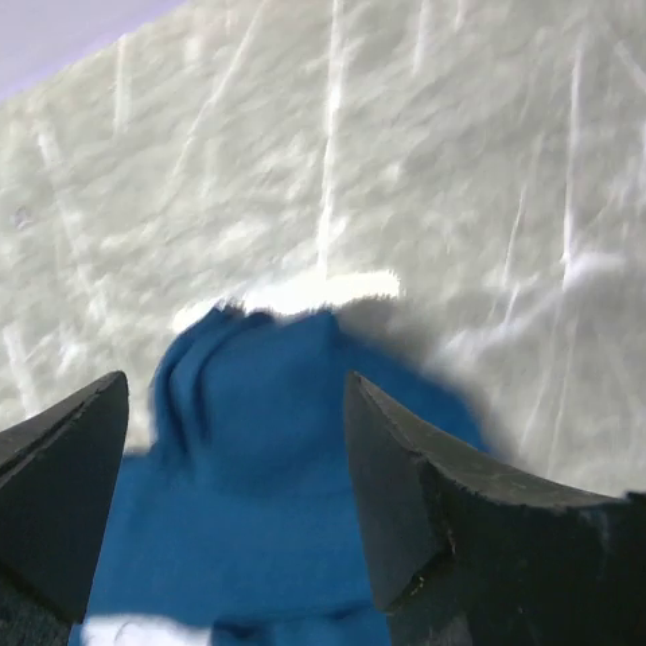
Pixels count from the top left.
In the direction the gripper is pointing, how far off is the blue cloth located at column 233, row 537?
About 2.6 centimetres.
